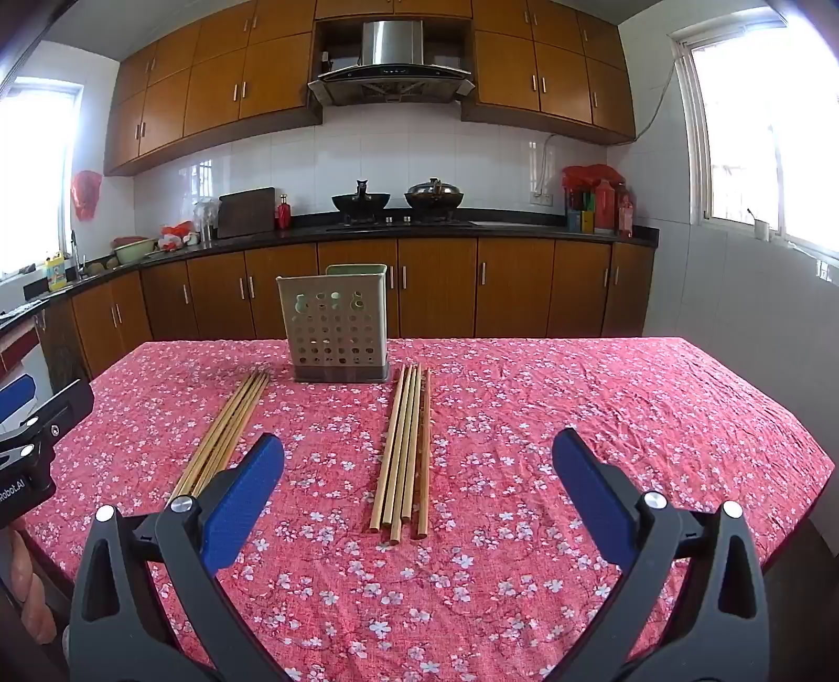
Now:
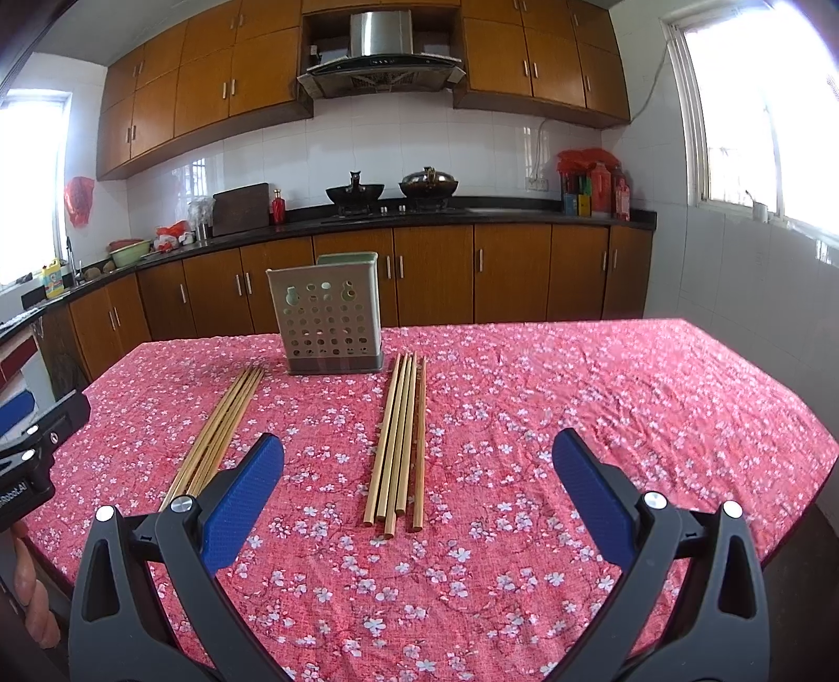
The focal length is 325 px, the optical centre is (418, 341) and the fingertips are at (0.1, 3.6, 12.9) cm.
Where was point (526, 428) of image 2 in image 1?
[527, 441]
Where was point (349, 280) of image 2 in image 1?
[358, 291]
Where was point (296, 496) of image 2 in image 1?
[302, 501]
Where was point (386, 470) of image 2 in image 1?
[392, 479]
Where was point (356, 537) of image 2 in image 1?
[362, 543]
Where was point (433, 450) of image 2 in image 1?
[437, 461]
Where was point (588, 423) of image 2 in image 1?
[588, 438]
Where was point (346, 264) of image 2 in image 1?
[356, 275]
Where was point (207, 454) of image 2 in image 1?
[213, 456]
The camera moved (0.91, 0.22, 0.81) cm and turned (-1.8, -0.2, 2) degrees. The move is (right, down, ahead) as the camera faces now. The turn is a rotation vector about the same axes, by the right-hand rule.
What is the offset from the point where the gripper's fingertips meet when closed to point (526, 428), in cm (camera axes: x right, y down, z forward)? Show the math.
Match in image 1: (527, 441)
Lens distortion: small
Corrected for the turn = (527, 441) rotated by (1.8, 0.2, -2) degrees = (531, 426)
Shift in x = 531 - 526 = 5 px, too small to triangulate
Depth ≈ 29.5 cm
Right of the camera ≈ 10.4 cm
Down from the camera ≈ 8.5 cm
From the fingertips = (right, down, depth) - fingertips = (10.4, 8.5, 29.5) - (0.1, 3.6, 12.9) = (10.3, 4.9, 16.6) cm
Between the fingers? no
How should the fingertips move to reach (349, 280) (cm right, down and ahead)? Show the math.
Match in image 1: (358, 291)
Lens distortion: small
Corrected for the turn = (358, 291) rotated by (1.8, 0.2, -2) degrees = (357, 283)
Shift in x = 357 - 349 = 8 px, too small to triangulate
Depth ≈ 35.6 cm
Right of the camera ≈ -7.8 cm
Down from the camera ≈ -6.8 cm
From the fingertips = (right, down, depth) - fingertips = (-7.8, -6.8, 35.6) - (0.1, 3.6, 12.9) = (-7.9, -10.4, 22.7) cm
Between the fingers? no
